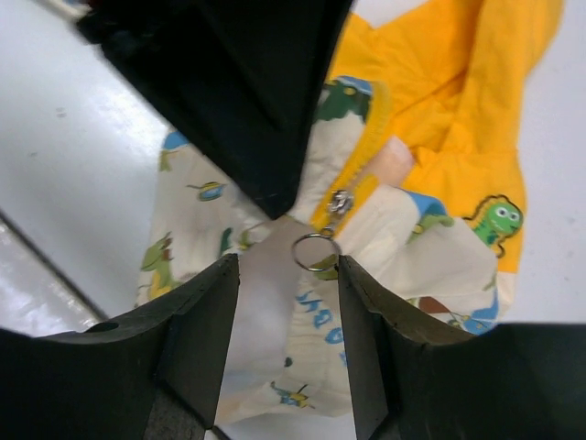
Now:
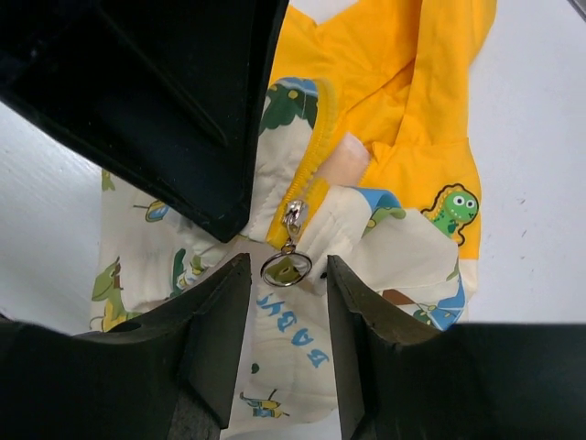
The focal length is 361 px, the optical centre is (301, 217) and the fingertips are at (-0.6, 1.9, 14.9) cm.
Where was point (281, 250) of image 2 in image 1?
[320, 234]
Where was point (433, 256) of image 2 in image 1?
[472, 265]
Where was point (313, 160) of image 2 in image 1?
[363, 154]
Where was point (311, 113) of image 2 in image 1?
[365, 110]
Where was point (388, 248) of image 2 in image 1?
[430, 255]
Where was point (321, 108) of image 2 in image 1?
[375, 106]
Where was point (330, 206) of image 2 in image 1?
[376, 201]
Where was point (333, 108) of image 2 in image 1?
[385, 108]
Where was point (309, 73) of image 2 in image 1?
[361, 75]
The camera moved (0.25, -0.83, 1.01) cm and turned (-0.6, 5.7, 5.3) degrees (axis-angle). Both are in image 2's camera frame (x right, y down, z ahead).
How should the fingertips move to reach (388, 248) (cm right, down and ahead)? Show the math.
In image 1: (430, 255)
Lens distortion: small
Without the rotation = (430, 255) rotated by (0.6, -5.7, -5.3) degrees = (393, 240)
Parallax in y = 240 − 248 = -8 px, too small to triangulate
Depth ≈ 19.7 cm
Right of the camera = (x − centre x) × depth / focal length = (388 − 301) × 19.7 / 361 = 4.7 cm
Down from the camera = (y − centre y) × depth / focal length = (248 − 217) × 19.7 / 361 = 1.7 cm
From the fingertips = (right, down, depth) − fingertips = (4.7, 1.7, 19.7) − (-0.6, 1.9, 14.9) = (5.3, -0.2, 4.8) cm
Would the fingertips close on that exact spot? no
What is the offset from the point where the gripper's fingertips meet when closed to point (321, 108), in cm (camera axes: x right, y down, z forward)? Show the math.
In image 1: (375, 106)
Lens distortion: small, but there's too little parallax to triangulate reliably
Depth ≈ 13.6 cm
Right of the camera = (x − centre x) × depth / focal length = (321 − 301) × 13.6 / 361 = 0.8 cm
Down from the camera = (y − centre y) × depth / focal length = (108 − 217) × 13.6 / 361 = -4.1 cm
From the fingertips = (right, down, depth) − fingertips = (0.8, -4.1, 13.6) − (-0.6, 1.9, 14.9) = (1.4, -6.0, -1.3) cm
Would the fingertips close on that exact spot? no
